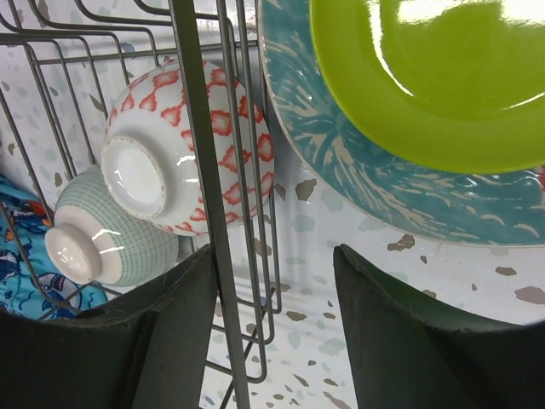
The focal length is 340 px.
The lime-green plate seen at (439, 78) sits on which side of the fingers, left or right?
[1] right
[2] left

[1]

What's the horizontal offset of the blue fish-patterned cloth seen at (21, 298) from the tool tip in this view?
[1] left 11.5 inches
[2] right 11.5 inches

[1]

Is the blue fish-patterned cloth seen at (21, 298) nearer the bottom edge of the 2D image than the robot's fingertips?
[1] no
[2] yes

[2]

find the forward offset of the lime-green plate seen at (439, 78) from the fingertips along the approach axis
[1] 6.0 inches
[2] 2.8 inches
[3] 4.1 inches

[2]

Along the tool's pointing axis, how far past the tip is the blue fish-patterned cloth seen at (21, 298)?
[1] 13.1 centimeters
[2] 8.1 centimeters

[2]

